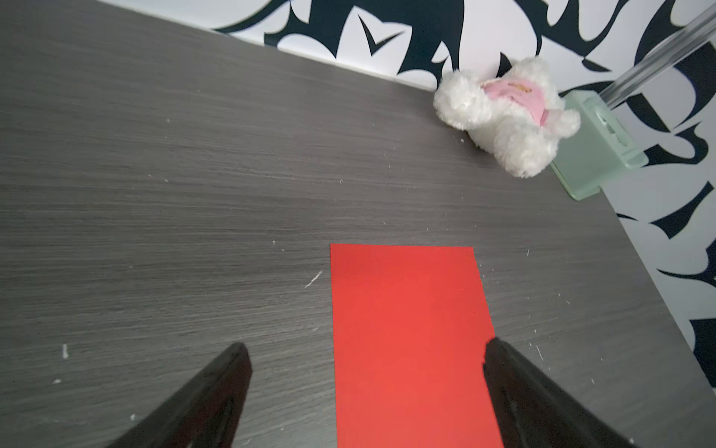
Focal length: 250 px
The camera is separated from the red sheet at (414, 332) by 0.283 metres.
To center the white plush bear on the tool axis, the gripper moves 0.226 metres to the right and 0.039 metres up.
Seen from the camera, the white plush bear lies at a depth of 0.374 metres.
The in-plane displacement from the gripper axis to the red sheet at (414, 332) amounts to 0.056 metres to the right and 0.150 metres down.
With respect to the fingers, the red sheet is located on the right.
